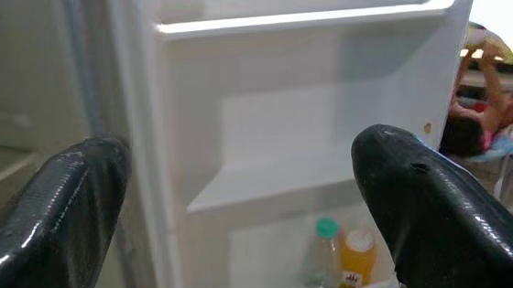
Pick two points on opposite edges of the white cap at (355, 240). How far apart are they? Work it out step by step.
Real size ≈ 4.3 cm
Edge pixels: (345, 240), (374, 240)
Size in the image = 374 - 345 = 29 px
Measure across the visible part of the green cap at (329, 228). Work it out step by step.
Real size ≈ 3.3 cm
Edge pixels: (316, 228), (339, 228)
Size in the image = 339 - 316 = 23 px
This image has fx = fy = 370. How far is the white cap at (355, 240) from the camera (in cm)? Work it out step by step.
Distance from the camera = focal length · real size / size in the image = 370 · 4.3 / 29 = 54.9 cm
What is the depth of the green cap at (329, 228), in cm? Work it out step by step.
Distance from the camera = focal length · real size / size in the image = 370 · 3.3 / 23 = 53.1 cm
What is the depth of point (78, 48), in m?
0.39
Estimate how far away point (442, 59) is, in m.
0.43
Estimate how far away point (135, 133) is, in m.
0.41
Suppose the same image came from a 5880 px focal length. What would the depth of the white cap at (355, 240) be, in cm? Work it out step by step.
Distance from the camera = focal length · real size / size in the image = 5880 · 4.3 / 29 = 871.9 cm
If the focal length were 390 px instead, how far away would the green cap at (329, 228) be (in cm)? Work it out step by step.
Distance from the camera = focal length · real size / size in the image = 390 · 3.3 / 23 = 56.0 cm
